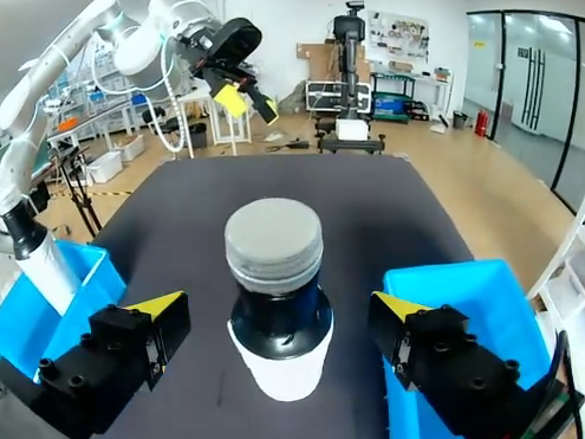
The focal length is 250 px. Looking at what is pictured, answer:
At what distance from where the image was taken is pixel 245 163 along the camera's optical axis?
0.596 meters

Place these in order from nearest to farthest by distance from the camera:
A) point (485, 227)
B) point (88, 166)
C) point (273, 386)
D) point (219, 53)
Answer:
1. point (273, 386)
2. point (219, 53)
3. point (485, 227)
4. point (88, 166)

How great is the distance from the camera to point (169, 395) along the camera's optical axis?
0.619 feet

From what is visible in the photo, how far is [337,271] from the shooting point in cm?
32.9

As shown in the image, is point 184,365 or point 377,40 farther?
point 377,40

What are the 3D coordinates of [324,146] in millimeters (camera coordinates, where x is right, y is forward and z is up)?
(312, 2359, 714)

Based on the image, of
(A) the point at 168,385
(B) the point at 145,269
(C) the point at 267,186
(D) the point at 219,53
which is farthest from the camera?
(C) the point at 267,186

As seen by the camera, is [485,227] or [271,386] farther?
[485,227]

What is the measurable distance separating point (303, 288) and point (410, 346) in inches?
1.91

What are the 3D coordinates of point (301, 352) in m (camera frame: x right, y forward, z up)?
(0.005, 0.122, -0.072)

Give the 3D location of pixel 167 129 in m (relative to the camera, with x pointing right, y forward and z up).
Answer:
(-1.250, 2.157, 0.887)

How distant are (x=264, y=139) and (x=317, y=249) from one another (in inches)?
116.03

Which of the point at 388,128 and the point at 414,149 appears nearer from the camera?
the point at 414,149

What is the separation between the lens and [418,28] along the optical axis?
2879mm

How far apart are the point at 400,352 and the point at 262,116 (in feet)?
1.238

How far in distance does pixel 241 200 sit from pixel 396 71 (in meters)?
4.194

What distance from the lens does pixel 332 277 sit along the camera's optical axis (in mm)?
321

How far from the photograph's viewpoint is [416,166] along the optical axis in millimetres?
2206

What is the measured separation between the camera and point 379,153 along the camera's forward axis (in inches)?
93.19

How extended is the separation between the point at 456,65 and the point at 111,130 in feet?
21.319

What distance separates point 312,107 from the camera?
3269mm

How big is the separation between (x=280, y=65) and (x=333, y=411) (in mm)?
4216

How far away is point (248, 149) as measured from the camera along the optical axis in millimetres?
2636
